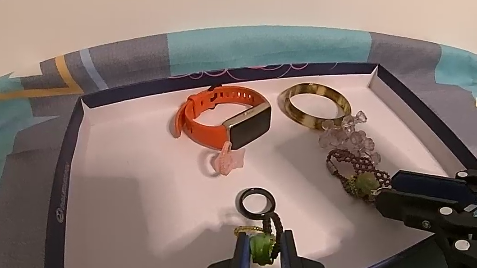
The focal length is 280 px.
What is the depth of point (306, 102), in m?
0.252
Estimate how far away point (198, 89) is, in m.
0.224
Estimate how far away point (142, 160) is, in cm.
18.5
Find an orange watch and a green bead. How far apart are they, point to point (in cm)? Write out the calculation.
Orange watch: at (247, 125), depth ≈ 19.2 cm
Green bead: at (260, 243), depth ≈ 12.4 cm
Gap across the image ≈ 6.5 cm
Depth gap = 19.2 − 12.4 = 6.8 cm
Distance = √(gap across the image² + depth gap²) = √(6.5² + 6.8²) = 9.4 cm
